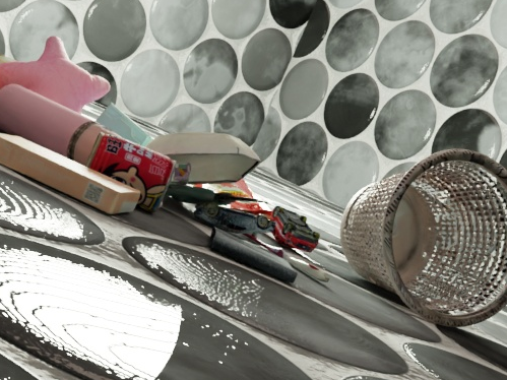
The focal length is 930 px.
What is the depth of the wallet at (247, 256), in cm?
102.7
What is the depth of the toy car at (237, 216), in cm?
118.0
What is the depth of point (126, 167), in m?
1.028
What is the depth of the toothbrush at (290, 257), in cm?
116.5
